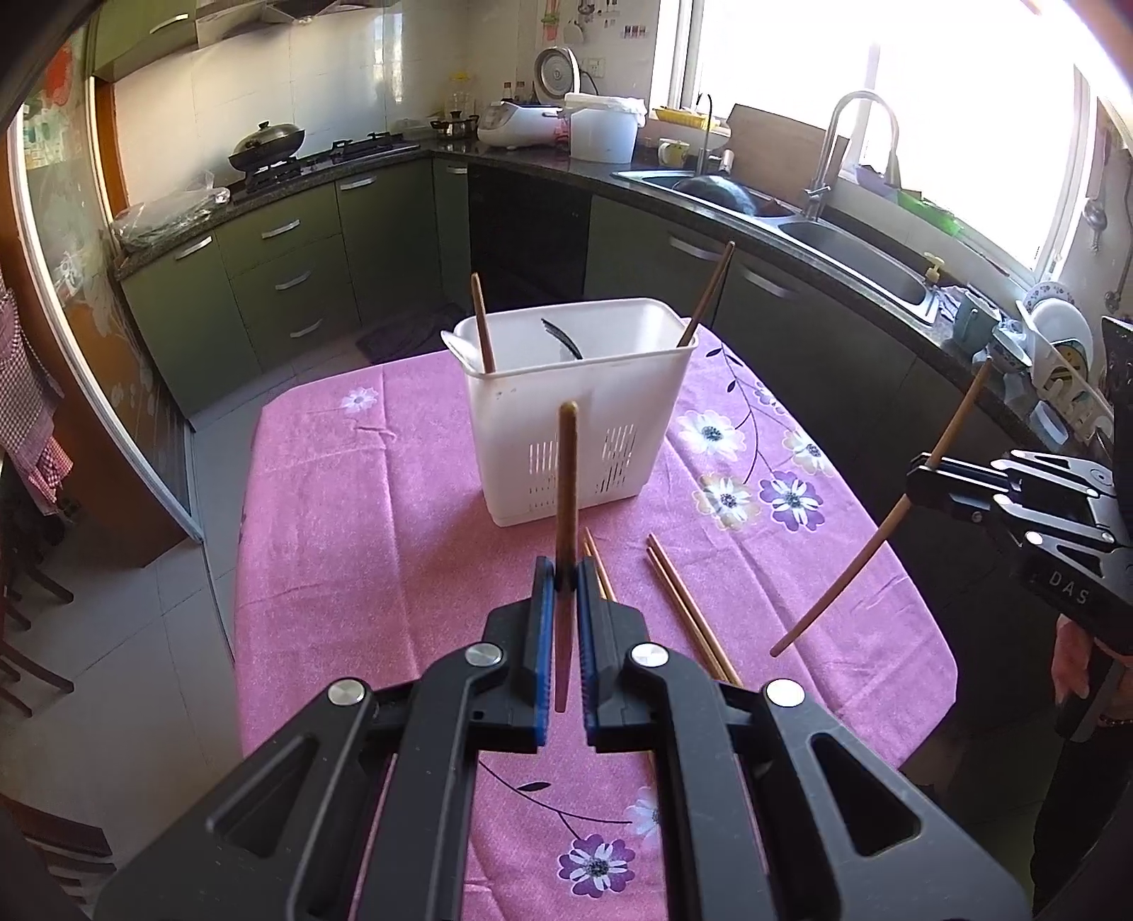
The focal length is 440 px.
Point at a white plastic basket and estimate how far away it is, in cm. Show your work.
Position in the image: (623, 385)
Endpoints: (472, 425), (683, 376)
Size in pixels = √((683 - 472)² + (425 - 376)²) = 217 px
True size ≈ 13.6 cm
Distance = focal length × true size / size in pixels = 440 × 13.6 / 217 = 27.6 cm
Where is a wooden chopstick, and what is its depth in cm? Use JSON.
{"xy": [686, 599], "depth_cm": 30.8}
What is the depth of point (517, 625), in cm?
9.4
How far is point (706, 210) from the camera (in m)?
0.753
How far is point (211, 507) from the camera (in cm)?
112.9
